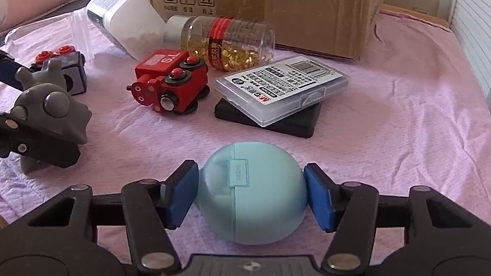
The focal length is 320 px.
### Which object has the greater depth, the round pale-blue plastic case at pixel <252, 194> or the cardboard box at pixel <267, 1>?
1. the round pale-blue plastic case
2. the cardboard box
2

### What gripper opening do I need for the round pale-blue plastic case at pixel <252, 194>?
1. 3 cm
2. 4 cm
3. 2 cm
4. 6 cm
2

